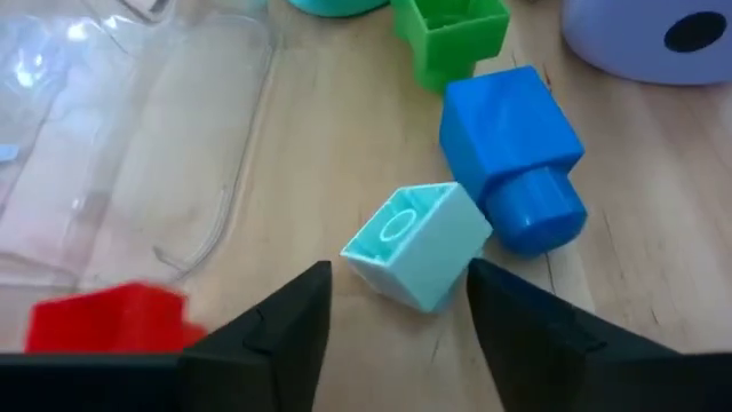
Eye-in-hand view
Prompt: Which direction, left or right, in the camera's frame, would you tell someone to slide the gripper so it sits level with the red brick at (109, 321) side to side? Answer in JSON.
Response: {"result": "left"}

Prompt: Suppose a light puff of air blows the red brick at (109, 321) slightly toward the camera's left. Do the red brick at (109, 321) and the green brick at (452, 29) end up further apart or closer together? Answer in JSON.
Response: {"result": "further apart"}

